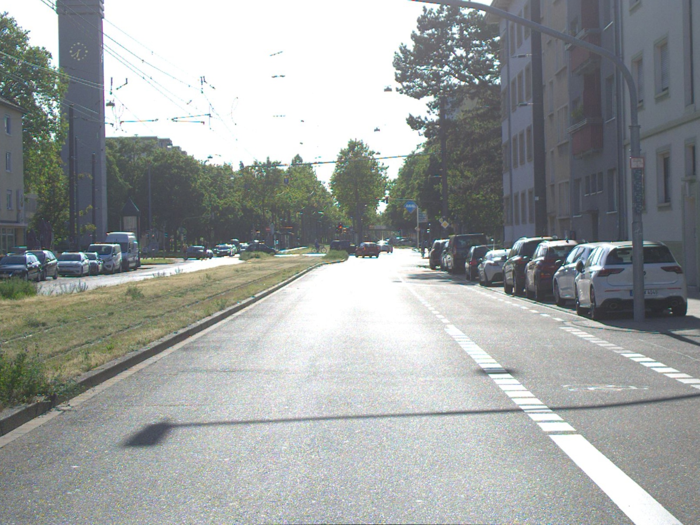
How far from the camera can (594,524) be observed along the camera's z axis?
8.04 metres

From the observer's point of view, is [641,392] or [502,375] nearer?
[641,392]

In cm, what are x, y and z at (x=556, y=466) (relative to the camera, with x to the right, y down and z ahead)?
(140, 137, 1016)

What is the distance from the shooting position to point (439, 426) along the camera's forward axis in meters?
12.3

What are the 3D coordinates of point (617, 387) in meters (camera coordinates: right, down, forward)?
(2.79, 1.29, 15.62)

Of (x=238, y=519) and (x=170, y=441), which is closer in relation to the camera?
(x=238, y=519)

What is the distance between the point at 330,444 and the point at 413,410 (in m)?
2.33

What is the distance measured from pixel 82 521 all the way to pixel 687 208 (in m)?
34.9

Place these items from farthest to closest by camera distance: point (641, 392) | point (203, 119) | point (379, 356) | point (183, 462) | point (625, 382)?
1. point (203, 119)
2. point (379, 356)
3. point (625, 382)
4. point (641, 392)
5. point (183, 462)

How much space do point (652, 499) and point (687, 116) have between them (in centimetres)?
3368

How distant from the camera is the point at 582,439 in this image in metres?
11.4

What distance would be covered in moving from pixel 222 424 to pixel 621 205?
4075cm

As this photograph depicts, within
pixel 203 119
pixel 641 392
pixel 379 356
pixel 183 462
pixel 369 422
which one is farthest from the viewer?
pixel 203 119

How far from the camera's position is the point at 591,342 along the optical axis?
73.0 feet

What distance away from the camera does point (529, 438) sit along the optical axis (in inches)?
452

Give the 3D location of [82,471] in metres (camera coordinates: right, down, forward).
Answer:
(-1.79, 1.39, 10.06)

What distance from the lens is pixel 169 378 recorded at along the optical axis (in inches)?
677

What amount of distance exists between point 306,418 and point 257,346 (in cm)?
885

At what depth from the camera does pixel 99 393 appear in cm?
1528

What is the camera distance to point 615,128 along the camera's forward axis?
52.5m

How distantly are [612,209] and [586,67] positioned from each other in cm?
628

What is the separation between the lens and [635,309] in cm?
2746

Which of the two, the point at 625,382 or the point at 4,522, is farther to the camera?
the point at 625,382
